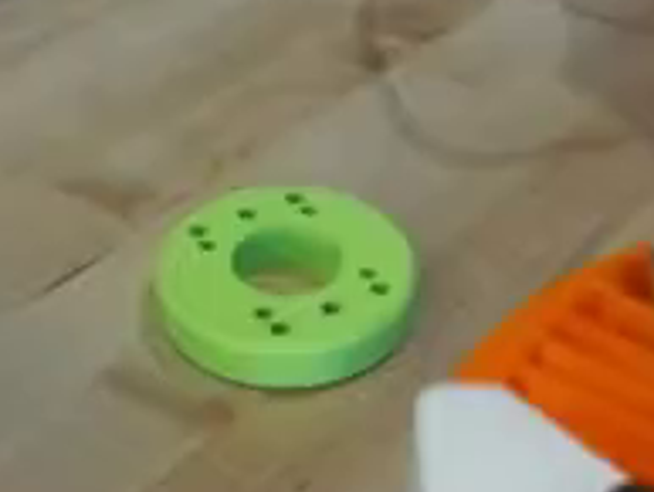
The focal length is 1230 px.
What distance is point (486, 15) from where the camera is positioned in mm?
592

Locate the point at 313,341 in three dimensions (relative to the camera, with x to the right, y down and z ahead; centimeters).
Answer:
(-0.4, 3.0, 38.8)

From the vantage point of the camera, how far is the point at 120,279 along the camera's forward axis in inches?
17.19

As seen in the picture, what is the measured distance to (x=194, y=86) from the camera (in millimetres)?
538

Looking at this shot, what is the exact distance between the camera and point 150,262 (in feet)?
1.460

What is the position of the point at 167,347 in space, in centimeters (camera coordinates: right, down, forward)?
(-5.3, 3.4, 41.1)

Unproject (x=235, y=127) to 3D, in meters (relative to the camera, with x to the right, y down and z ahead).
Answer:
(-0.038, -0.049, 0.512)

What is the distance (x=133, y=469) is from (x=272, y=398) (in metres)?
0.050

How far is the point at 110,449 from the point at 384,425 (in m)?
0.084

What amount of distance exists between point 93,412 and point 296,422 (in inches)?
2.50

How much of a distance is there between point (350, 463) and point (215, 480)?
1.61 inches

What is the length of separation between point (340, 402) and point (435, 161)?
0.459ft

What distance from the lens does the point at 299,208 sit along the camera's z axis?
17.29 inches

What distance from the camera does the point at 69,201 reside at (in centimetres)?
47.1

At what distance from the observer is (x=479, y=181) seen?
48.6cm

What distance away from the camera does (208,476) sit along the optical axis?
0.368 metres

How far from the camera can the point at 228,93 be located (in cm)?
53.3
